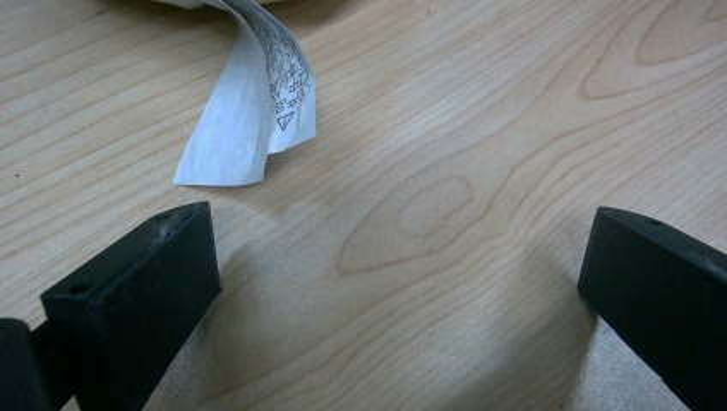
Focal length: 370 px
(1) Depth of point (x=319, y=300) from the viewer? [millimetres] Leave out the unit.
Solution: 96
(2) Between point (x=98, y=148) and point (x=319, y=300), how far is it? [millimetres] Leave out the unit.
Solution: 84
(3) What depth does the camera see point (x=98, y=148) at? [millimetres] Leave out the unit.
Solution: 113
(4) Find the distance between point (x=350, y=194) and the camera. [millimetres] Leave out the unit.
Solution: 108
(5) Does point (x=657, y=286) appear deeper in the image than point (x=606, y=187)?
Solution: nope
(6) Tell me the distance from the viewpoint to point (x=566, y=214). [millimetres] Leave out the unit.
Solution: 105
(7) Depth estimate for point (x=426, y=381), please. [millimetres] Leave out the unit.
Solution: 88
